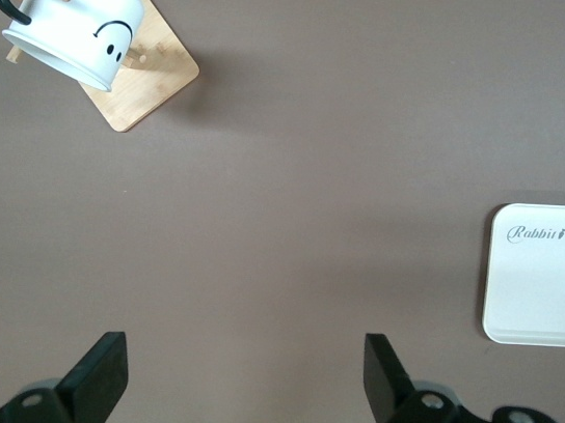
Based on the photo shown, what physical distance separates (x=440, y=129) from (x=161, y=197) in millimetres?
440

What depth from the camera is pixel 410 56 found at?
0.60 m

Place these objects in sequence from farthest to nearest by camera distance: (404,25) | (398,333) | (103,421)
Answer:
(398,333) > (404,25) > (103,421)

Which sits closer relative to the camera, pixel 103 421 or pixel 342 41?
pixel 103 421

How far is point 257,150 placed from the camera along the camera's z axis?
0.61 m

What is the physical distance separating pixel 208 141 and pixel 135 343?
0.35 meters

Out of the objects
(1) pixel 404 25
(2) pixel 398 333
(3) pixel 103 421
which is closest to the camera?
(3) pixel 103 421

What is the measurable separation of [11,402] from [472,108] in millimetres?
650

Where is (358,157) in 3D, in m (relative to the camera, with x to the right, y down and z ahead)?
(0.116, -0.083, 0.615)

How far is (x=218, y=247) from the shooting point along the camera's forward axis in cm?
63.0

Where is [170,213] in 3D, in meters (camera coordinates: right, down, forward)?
(-0.175, 0.002, 0.624)

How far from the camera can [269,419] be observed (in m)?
0.66

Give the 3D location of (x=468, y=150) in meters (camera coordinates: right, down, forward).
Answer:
(0.282, -0.092, 0.614)

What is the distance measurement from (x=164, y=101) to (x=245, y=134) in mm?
132

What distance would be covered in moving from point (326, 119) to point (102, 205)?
374 mm

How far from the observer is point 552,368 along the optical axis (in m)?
0.65

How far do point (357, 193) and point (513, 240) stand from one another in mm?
249

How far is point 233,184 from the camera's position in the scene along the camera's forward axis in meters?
0.62

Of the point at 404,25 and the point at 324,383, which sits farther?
the point at 324,383

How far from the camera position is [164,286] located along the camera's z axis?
25.09 inches

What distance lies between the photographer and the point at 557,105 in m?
0.61

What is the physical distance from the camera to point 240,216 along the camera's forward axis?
625mm
